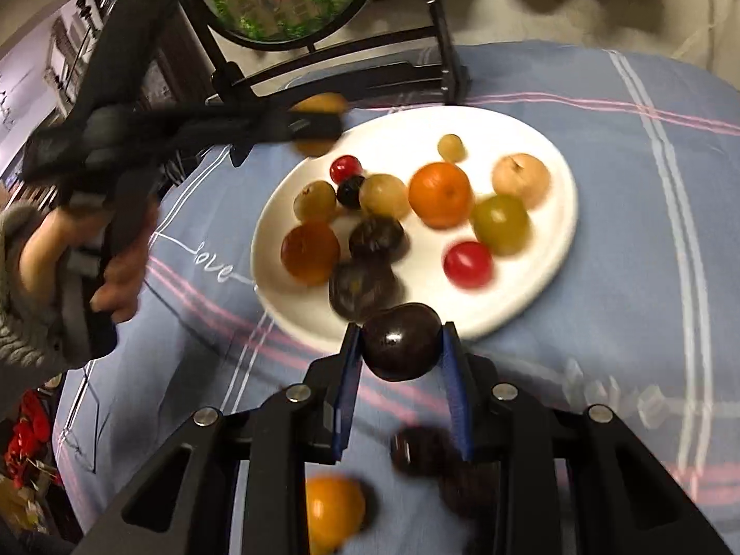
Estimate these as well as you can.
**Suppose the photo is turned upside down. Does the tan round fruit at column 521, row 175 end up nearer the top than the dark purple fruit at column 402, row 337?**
no

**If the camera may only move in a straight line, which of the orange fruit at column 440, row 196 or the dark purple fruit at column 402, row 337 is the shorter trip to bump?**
the dark purple fruit

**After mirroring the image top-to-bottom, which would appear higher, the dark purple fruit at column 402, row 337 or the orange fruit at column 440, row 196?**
the dark purple fruit

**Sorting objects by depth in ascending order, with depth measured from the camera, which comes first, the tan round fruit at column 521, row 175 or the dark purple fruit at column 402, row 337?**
the dark purple fruit

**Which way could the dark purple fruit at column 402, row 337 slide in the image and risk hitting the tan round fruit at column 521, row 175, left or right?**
right

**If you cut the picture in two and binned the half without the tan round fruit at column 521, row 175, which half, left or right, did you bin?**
left

